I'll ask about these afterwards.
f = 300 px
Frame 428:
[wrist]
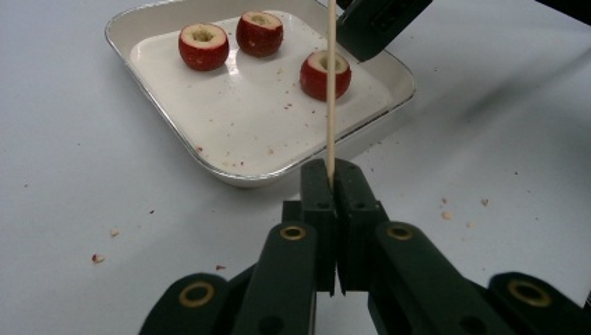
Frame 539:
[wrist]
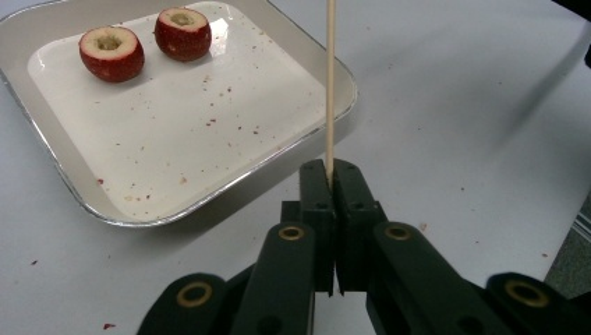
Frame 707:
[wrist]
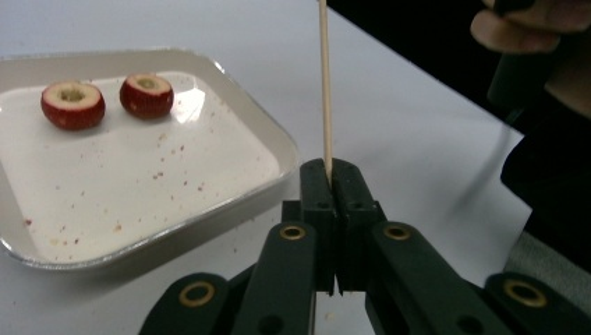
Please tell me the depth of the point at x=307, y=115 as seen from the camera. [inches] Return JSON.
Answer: {"estimate_in": 10.5}
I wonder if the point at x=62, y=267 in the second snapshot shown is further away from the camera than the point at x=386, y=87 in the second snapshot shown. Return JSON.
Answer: {"estimate": false}
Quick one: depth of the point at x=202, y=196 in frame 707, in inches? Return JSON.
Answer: {"estimate_in": 6.7}
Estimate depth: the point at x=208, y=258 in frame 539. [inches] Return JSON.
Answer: {"estimate_in": 5.0}
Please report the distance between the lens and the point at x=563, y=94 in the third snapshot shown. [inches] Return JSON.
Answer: {"estimate_in": 6.1}
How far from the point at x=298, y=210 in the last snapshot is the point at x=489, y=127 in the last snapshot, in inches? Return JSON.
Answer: {"estimate_in": 14.8}
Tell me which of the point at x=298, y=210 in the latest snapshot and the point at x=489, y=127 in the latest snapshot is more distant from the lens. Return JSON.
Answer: {"estimate": "point at x=489, y=127 in the latest snapshot"}
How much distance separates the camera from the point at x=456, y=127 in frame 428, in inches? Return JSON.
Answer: {"estimate_in": 7.9}
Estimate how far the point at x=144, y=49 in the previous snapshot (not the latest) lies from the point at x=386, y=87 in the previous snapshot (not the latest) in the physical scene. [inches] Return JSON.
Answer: {"estimate_in": 6.2}
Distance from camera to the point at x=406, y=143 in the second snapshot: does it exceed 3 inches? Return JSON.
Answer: {"estimate": true}
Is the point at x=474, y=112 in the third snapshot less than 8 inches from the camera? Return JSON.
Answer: {"estimate": false}
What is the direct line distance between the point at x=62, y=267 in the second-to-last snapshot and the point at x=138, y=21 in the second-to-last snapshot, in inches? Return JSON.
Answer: {"estimate_in": 6.0}
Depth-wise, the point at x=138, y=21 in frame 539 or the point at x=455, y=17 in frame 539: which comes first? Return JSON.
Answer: {"estimate": "point at x=138, y=21 in frame 539"}
